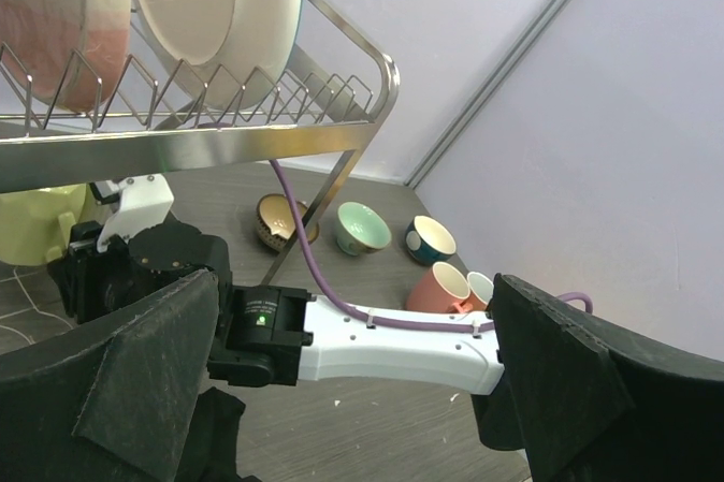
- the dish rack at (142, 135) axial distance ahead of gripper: 10.5 centimetres
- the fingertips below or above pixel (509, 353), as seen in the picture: above
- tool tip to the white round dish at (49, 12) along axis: 13.5 centimetres
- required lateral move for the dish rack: left
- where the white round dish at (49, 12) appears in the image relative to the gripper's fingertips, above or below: above
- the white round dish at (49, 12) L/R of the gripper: left
